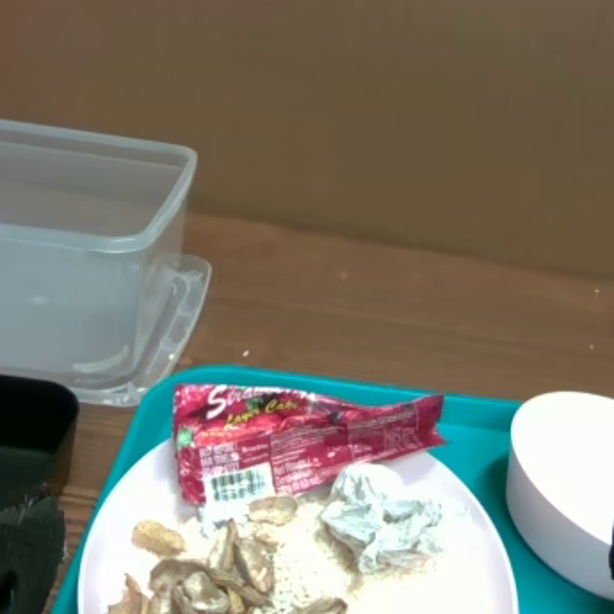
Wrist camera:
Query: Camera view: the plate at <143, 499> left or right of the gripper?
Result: left
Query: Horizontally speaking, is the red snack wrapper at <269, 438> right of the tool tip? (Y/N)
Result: N
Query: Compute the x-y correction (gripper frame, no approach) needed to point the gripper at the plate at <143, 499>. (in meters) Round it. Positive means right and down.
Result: (-0.09, 0.13)
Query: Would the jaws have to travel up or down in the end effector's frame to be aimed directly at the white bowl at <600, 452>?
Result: down
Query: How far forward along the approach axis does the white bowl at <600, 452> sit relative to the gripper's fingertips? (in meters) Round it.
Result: 0.21
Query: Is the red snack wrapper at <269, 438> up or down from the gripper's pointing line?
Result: down
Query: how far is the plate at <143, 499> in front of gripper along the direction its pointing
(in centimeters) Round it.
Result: 14
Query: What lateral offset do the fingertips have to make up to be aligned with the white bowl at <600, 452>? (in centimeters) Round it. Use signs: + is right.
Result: 16
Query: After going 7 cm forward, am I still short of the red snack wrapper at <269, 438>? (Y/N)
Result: Y
